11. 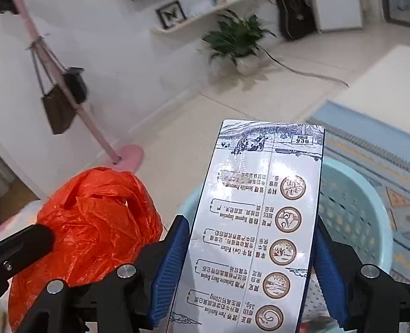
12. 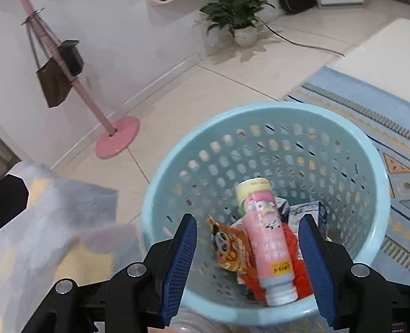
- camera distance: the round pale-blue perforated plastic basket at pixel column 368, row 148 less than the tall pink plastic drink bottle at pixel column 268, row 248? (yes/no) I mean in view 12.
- yes
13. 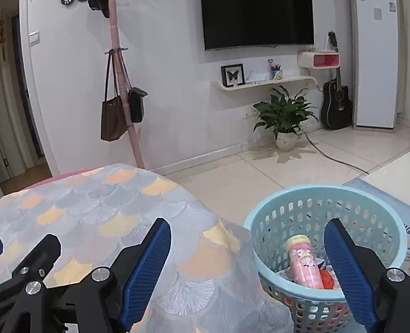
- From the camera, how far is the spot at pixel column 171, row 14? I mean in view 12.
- 158.8 cm
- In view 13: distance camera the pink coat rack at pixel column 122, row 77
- 144.7 cm
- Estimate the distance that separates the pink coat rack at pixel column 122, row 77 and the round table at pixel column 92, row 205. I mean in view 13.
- 127.8 cm
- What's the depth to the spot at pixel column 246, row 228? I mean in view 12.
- 33.2 cm
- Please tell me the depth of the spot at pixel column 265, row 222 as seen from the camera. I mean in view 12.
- 31.4 cm
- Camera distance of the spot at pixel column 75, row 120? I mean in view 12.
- 165.4 cm
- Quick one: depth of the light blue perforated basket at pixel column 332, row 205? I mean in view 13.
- 45.7 cm
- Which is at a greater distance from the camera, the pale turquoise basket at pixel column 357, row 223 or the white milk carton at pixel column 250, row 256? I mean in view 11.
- the pale turquoise basket
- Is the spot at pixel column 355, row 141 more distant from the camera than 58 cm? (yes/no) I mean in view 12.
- no
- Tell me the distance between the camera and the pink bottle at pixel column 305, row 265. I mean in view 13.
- 41.9 cm
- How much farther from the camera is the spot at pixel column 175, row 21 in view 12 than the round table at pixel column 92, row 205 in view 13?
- 126.8 cm
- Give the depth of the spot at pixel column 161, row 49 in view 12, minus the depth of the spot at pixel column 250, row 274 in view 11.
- 161.7 cm
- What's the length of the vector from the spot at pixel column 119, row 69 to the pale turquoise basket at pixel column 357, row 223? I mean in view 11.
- 170.5 cm
